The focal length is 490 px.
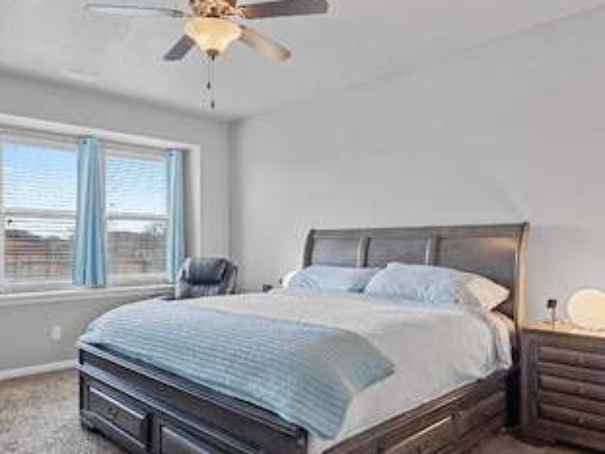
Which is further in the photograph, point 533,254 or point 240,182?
point 240,182

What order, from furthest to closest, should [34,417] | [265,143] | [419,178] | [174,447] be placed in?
[265,143] > [419,178] > [34,417] > [174,447]

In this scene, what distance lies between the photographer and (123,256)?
5.42 m

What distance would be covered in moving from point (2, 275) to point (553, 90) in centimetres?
483

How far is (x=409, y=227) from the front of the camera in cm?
425

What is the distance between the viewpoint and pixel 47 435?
9.71 feet

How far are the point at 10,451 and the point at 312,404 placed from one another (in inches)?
81.0

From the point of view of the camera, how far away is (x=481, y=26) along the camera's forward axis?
3.60 meters

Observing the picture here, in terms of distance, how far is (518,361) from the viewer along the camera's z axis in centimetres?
330

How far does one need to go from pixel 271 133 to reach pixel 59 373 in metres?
3.30

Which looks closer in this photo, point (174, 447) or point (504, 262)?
point (174, 447)

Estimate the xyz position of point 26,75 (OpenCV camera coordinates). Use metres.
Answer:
(-2.44, -1.32, 4.28)

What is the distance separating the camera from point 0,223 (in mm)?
4454

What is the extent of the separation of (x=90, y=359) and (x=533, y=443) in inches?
109

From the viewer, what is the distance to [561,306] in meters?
3.46

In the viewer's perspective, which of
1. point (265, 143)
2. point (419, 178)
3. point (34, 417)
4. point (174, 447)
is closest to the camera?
point (174, 447)

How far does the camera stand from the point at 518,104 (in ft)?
12.2

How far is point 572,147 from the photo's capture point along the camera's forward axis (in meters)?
3.45

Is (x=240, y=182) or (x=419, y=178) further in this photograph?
(x=240, y=182)

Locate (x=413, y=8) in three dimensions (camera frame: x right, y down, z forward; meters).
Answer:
(0.70, -1.39, 3.29)

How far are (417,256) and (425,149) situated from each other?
3.01 ft

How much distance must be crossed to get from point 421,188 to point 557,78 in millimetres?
1244

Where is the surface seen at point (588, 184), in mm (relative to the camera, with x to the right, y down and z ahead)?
(1871, -270, 3371)
